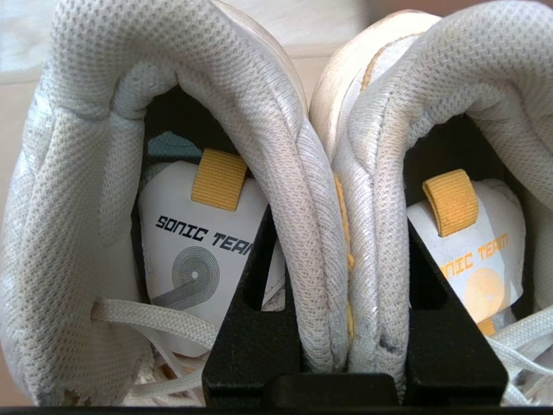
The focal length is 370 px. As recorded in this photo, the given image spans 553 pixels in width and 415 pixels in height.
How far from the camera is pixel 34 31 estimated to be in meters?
0.557

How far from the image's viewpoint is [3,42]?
1.827ft

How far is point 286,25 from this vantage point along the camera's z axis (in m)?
0.532

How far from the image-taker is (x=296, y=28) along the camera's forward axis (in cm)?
53.0
